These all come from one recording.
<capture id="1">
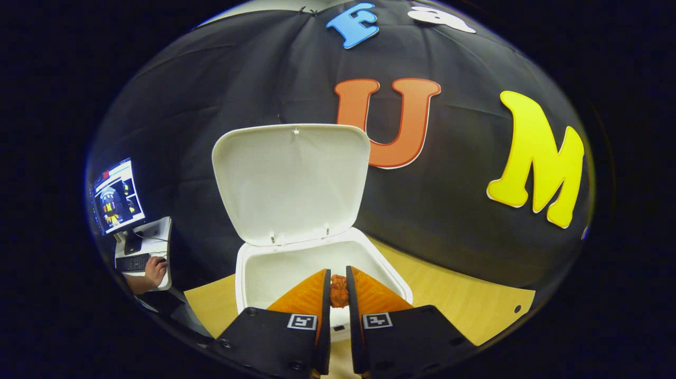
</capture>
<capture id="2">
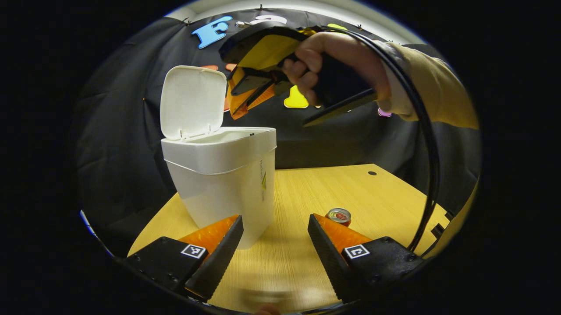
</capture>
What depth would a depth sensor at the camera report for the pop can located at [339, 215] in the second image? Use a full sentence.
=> From where the picture was taken, the pop can located at [339, 215] in the second image is about 0.238 metres away.
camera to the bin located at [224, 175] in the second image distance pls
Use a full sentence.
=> The estimated depth of the bin located at [224, 175] in the second image from the camera is 0.165 metres.
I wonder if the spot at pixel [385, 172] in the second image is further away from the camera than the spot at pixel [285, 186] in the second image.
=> Yes.
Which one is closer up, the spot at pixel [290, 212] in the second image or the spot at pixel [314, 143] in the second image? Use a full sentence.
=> Comparing the spot at pixel [290, 212] in the second image with the spot at pixel [314, 143] in the second image, the nearer to the camera is the spot at pixel [290, 212] in the second image.
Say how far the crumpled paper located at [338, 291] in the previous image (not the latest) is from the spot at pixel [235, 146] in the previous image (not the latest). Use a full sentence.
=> The real-world distance between the crumpled paper located at [338, 291] in the previous image (not the latest) and the spot at pixel [235, 146] in the previous image (not the latest) is approximately 0.187 metres.
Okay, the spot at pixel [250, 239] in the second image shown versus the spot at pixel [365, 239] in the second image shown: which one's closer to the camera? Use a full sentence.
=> Weighing the spot at pixel [250, 239] in the second image shown against the spot at pixel [365, 239] in the second image shown for camera distance, the nearer is the spot at pixel [365, 239] in the second image shown.
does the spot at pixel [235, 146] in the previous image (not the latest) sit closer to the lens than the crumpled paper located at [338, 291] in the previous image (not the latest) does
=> No.
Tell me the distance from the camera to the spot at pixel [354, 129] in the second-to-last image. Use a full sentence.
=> The distance from the camera to the spot at pixel [354, 129] in the second-to-last image is 0.195 metres.
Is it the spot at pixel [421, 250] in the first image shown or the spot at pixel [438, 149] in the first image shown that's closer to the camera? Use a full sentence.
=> Between the spot at pixel [438, 149] in the first image shown and the spot at pixel [421, 250] in the first image shown, the nearer to the camera turns out to be the spot at pixel [438, 149] in the first image shown.
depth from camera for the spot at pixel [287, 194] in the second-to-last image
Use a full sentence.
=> The camera depth at the spot at pixel [287, 194] in the second-to-last image is 0.213 metres.
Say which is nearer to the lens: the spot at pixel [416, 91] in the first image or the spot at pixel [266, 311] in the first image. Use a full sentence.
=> In the depth comparison of the spot at pixel [416, 91] in the first image and the spot at pixel [266, 311] in the first image, the closer one is the spot at pixel [266, 311] in the first image.
